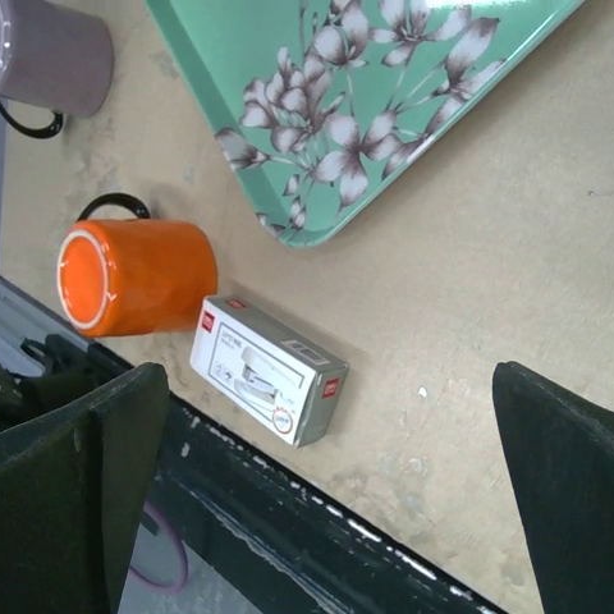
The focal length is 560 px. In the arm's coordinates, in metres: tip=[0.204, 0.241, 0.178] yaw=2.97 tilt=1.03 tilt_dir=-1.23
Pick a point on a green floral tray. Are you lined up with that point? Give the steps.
Green floral tray: pixel (334, 82)
Where the gripper would land if it went straight down: (541, 332)
Offset right in the picture ≈ -0.123 m
Offset up in the picture ≈ 0.147 m
Picture right, in the arm's axes = (cos(yaw), sin(yaw)) = (cos(2.97), sin(2.97)) = (-0.985, 0.171)
Picture up, in the arm's axes = (-sin(yaw), cos(yaw)) = (-0.171, -0.985)
Move = offset right * picture right + offset up * picture up = -0.123 * (-0.985, 0.171) + 0.147 * (-0.171, -0.985) = (0.096, -0.166) m
Goal = tip + move = (0.204, 0.241) + (0.096, -0.166) = (0.300, 0.075) m
Distance to move = sqrt(0.096^2 + (-0.166)^2) = 0.192 m
Lined up (within 0.02 m)? 0.192 >= 0.02, so no
